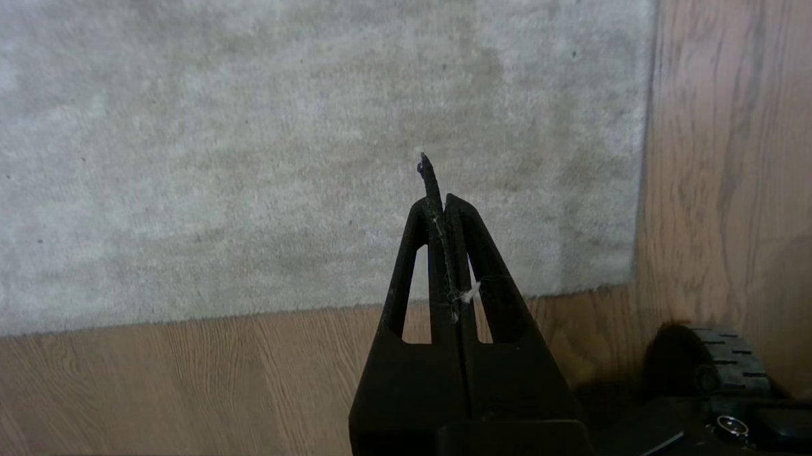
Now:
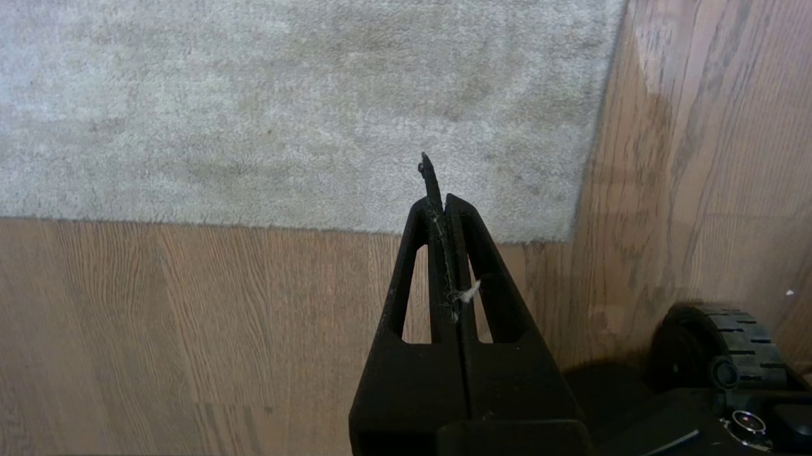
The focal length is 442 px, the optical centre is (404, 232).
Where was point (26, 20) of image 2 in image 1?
[143, 160]
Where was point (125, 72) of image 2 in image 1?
[224, 190]
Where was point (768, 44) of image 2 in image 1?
[786, 86]
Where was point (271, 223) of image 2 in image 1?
[357, 302]
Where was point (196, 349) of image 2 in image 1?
[293, 426]
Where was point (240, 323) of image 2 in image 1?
[333, 397]
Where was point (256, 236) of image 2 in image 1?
[343, 314]
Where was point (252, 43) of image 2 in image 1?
[331, 150]
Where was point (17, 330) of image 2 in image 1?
[131, 427]
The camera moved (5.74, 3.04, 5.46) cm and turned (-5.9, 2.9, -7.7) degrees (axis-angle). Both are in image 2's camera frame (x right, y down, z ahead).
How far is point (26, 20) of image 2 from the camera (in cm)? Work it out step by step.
Match in image 1: (143, 160)
Lens distortion: small
Corrected for the turn = (143, 160) rotated by (5.9, -2.9, 7.7) degrees = (120, 71)
Disparity in x = 120 − 26 = 94 px
Pixels from centre = 120 − 404 = -284 px
Depth = (focal length × move right − pixels from centre × move ahead) ÷ disparity = (442 × 5.74 − (-284) × 5.46) ÷ 94 = (2537.08 − (-1550.64)) ÷ 94 = 4087.72 ÷ 94 = 43.5 cm
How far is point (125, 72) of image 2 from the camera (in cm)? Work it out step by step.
Match in image 1: (224, 190)
Lens distortion: small
Corrected for the turn = (224, 190) rotated by (5.9, -2.9, 7.7) degrees = (205, 116)
Disparity in x = 205 − 125 = 80 px
Pixels from centre = 205 − 404 = -199 px
Depth = (focal length × move right − pixels from centre × move ahead) ÷ disparity = (442 × 5.74 − (-199) × 5.46) ÷ 80 = (2537.08 − (-1086.54)) ÷ 80 = 3623.62 ÷ 80 = 45.3 cm
